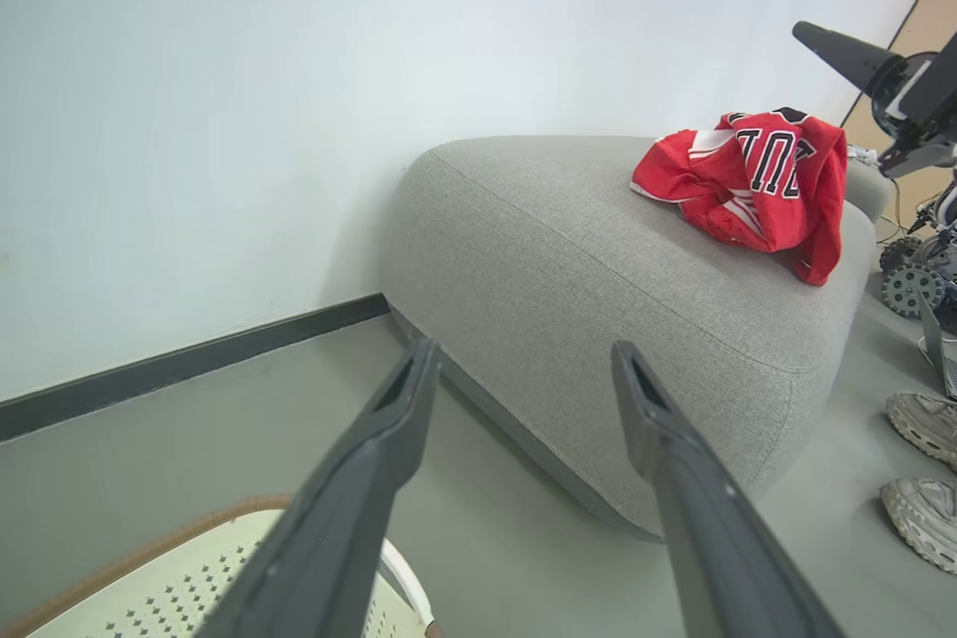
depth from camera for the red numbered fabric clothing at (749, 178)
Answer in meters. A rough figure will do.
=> About 0.40 m
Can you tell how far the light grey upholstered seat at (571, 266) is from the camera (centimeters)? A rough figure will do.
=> About 42 cm
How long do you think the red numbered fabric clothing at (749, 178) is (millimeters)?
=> About 190 mm
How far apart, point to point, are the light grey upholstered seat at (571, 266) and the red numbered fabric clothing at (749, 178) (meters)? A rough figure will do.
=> About 0.18 m
